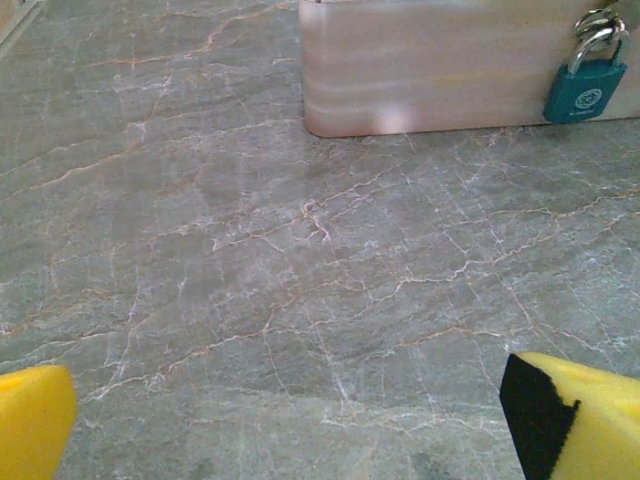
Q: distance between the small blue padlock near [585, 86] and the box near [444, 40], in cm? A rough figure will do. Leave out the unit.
6
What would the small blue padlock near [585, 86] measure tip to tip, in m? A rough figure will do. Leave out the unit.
0.05
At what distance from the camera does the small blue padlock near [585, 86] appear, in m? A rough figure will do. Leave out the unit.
0.18
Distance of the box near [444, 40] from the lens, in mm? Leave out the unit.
178
